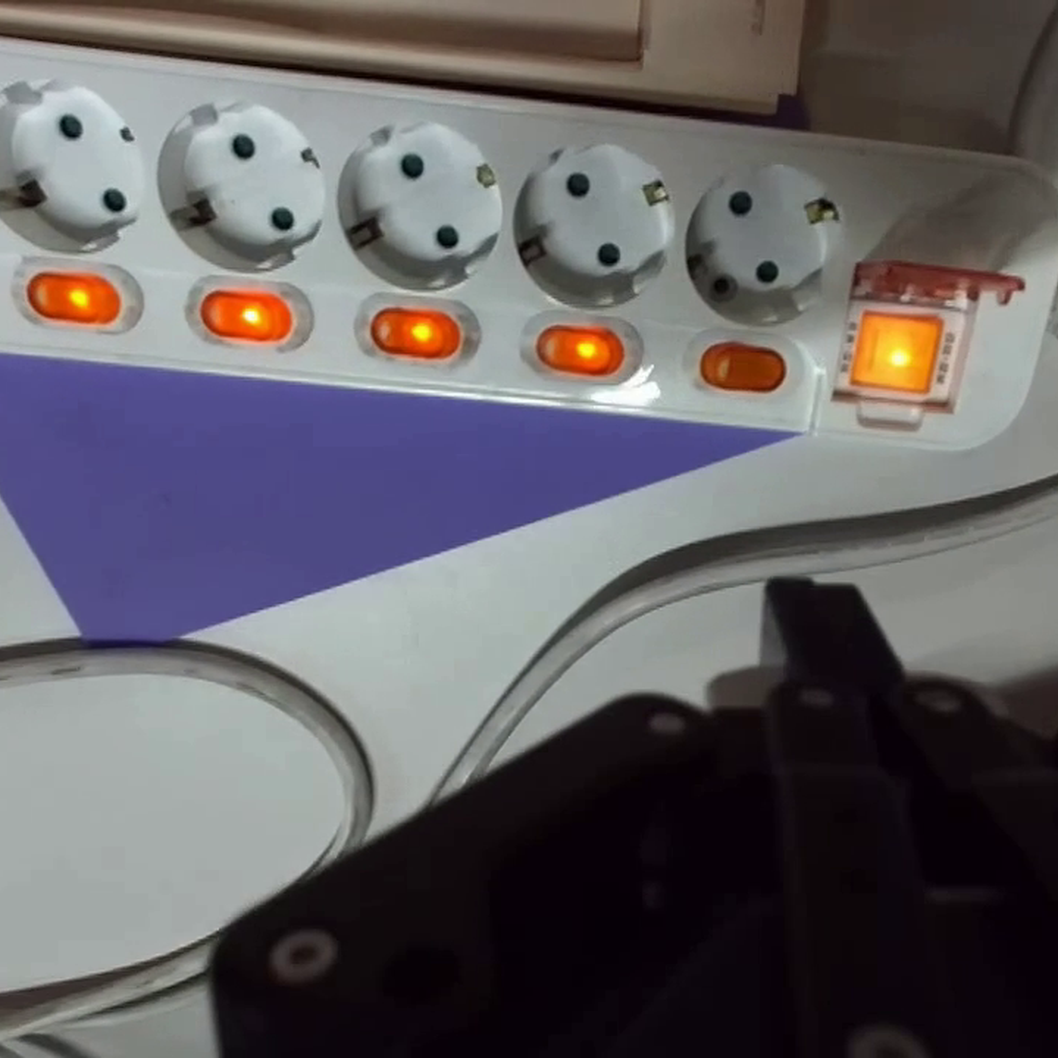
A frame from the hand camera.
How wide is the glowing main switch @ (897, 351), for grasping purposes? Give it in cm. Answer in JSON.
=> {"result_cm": 2.1}
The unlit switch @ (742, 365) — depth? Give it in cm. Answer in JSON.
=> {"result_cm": 27.8}
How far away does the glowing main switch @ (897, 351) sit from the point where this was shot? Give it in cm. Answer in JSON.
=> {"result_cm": 27.3}
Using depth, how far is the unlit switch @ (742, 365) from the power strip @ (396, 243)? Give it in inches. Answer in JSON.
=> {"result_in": 3.7}
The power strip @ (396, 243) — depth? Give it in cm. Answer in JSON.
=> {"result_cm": 27.8}
